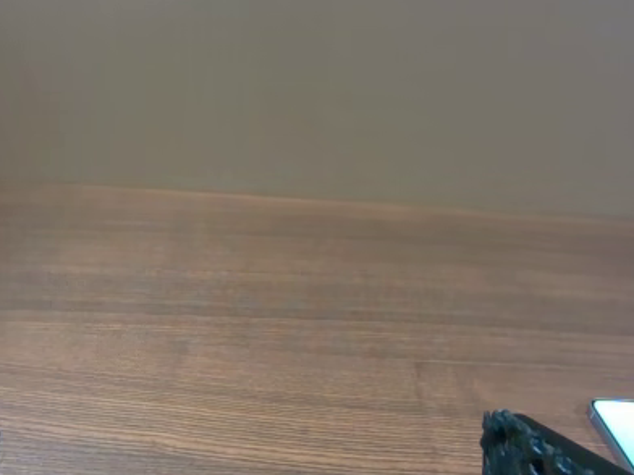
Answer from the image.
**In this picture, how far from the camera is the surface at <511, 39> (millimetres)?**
approximately 559 millimetres

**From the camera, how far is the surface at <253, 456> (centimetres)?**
approximately 29.4 centimetres

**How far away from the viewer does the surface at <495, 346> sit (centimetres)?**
approximately 41.2 centimetres

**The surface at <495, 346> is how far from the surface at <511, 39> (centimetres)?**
approximately 32.3 centimetres

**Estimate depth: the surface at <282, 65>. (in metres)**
approximately 0.561 metres

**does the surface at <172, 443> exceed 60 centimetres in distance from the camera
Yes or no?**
no

